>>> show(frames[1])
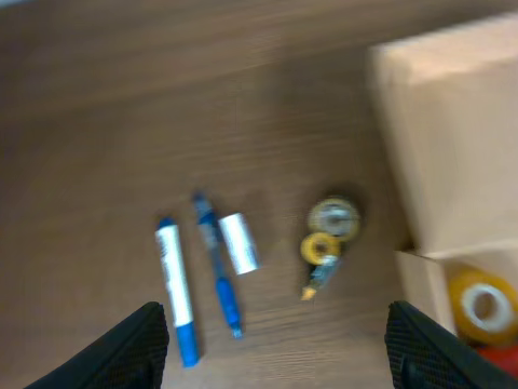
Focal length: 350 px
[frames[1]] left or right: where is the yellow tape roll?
Right.
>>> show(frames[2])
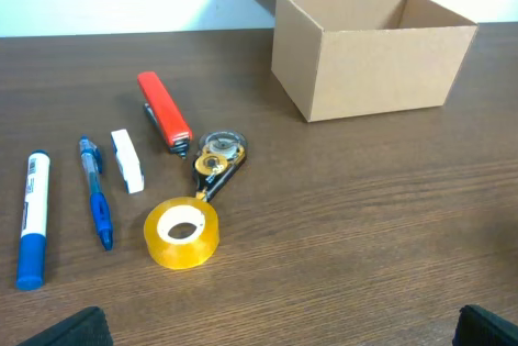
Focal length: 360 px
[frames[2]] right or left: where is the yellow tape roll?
Left.
